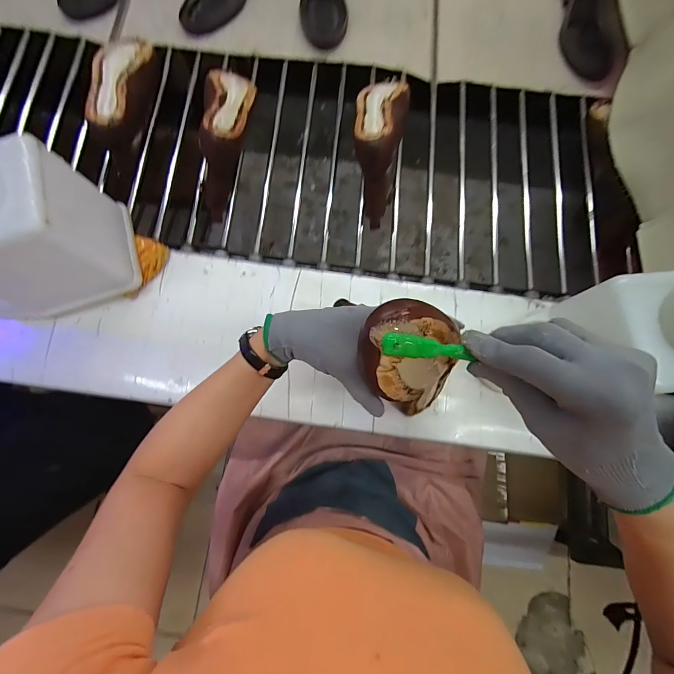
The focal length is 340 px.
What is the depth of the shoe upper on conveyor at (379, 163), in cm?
56.5
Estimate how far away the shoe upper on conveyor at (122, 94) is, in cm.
61.3
